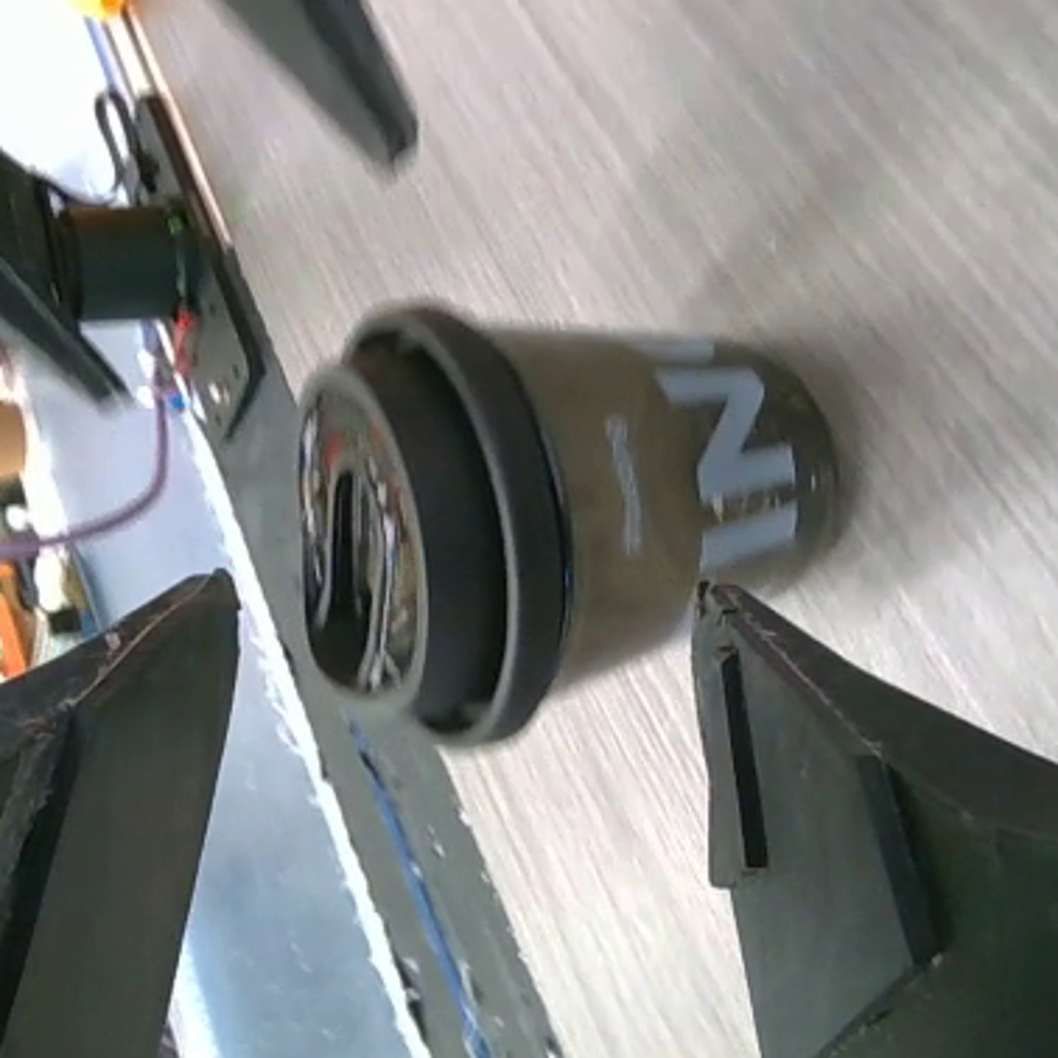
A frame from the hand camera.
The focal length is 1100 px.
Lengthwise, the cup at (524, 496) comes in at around 0.12m.
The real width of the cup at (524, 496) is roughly 0.07m.
